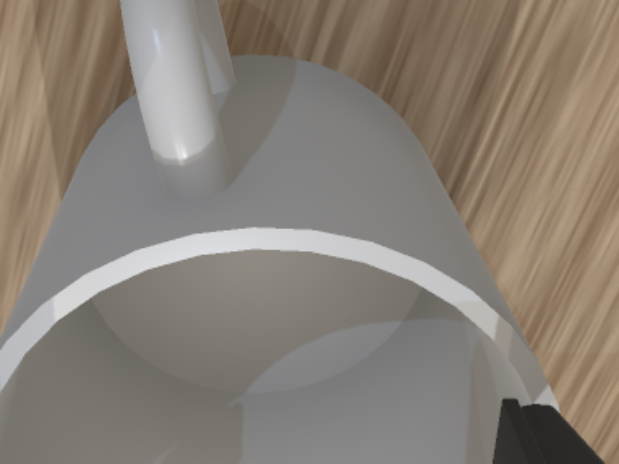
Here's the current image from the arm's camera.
depth of the mug seen at column 248, row 359
[centimetres] Leave out the unit. Answer: 21.1
8 cm — is pixel column 130, row 429 closer than that to the camera? Yes or no? Answer: no
Check whether pixel column 576, row 68 lies at a greater depth than pixel column 269, row 221. Yes or no? Answer: yes
Please report the distance between the lens and pixel column 472, row 133. [centimetres] Leave out the unit. Answer: 19.4
Estimate how far from the lens pixel column 511, row 73 is. [centimetres] Leave out the unit. Answer: 18.8
Measure the straight-line distance from pixel column 576, row 68 to pixel column 472, row 133. [centimetres] Leave out the unit. Answer: 2.5
